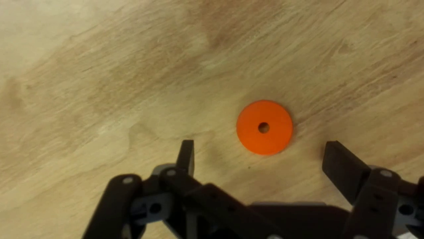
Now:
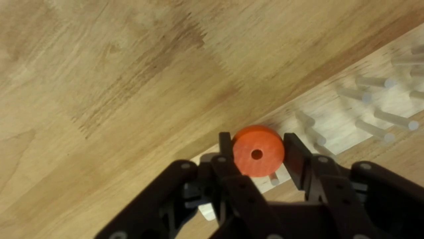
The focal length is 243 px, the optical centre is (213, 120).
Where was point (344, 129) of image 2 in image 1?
out of view
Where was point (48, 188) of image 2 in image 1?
hidden
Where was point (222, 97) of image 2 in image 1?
out of view
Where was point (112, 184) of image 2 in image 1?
hidden
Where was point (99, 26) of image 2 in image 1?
[334, 20]
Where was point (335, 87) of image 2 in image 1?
out of view
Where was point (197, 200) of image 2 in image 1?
on the gripper
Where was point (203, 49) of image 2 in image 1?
out of view
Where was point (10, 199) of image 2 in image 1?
hidden
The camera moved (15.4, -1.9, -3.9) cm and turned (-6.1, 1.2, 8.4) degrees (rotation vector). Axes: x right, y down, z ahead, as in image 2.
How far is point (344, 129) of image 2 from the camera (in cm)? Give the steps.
Same point in image 1: out of view, so can't triangulate
Depth ≈ 18.3 cm
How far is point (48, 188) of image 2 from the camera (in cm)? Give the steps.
Same point in image 1: hidden, so can't triangulate
Depth ≈ 22.4 cm
